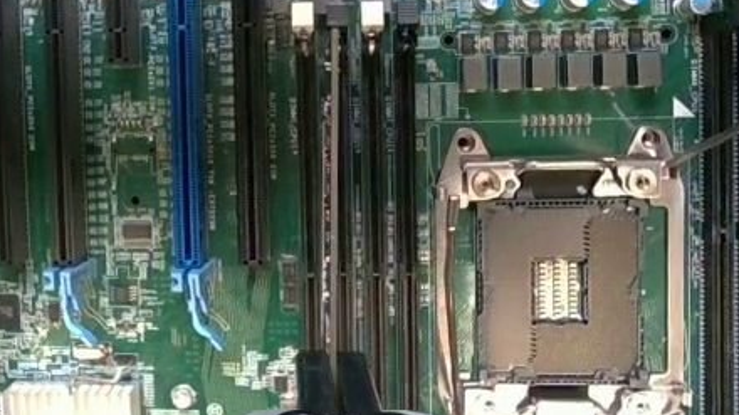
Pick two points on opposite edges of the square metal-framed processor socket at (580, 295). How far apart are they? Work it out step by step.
Physical size ≈ 7.7 cm
Opposite edges: (437, 295), (686, 295)
Size in the image = 686 - 437 = 249 px
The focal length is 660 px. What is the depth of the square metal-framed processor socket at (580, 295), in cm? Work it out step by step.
Depth = focal length × physical size / size in the image = 660 × 7.7 / 249 = 20.4 cm
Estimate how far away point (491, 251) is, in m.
0.208
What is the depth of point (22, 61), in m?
0.219
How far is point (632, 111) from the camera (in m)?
0.204
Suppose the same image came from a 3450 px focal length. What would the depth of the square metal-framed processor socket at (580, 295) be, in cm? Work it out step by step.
Depth = focal length × physical size / size in the image = 3450 × 7.7 / 249 = 106.7 cm
